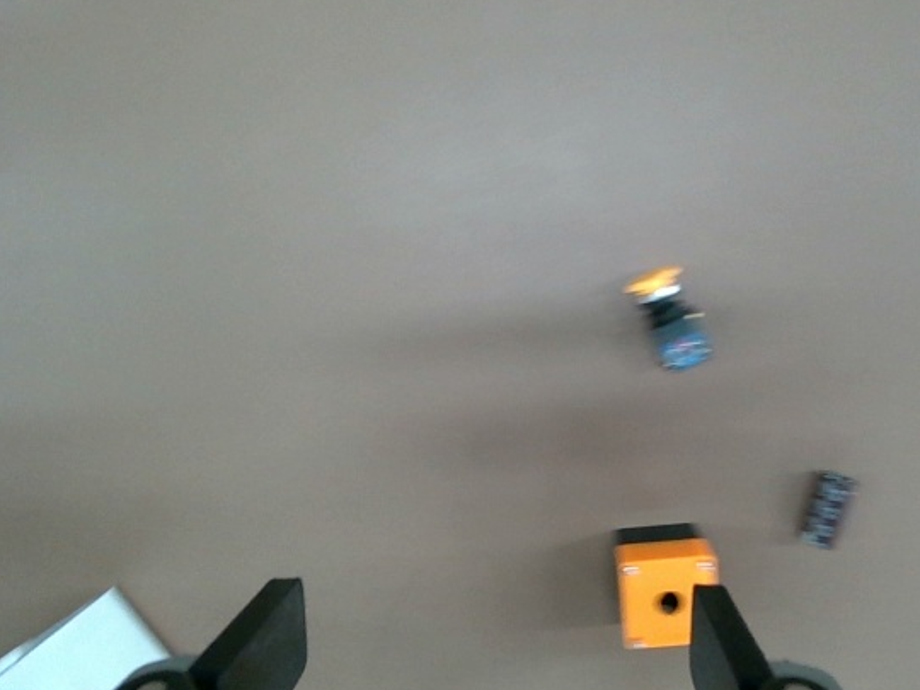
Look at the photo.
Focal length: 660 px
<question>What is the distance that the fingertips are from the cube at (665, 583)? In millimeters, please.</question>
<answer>386</answer>
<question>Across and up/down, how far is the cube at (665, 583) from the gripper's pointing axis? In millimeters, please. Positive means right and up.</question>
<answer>106, -156</answer>
